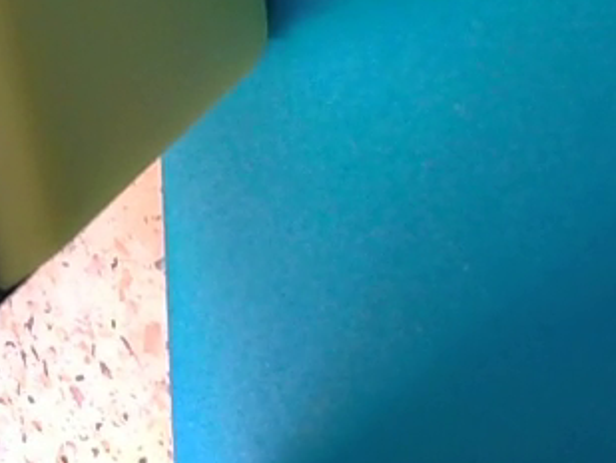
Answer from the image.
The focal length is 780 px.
- how far away is the spot at [505, 150] from the camera in this shot
In millimetres, please. Answer in JSON.
- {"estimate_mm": 69}
- Identify the one closer to the camera: the spot at [589, 438] or the spot at [228, 262]. Answer in JSON.
- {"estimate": "spot at [589, 438]"}
- depth of the spot at [405, 308]
In millimetres, please. Answer in JSON.
- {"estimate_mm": 77}
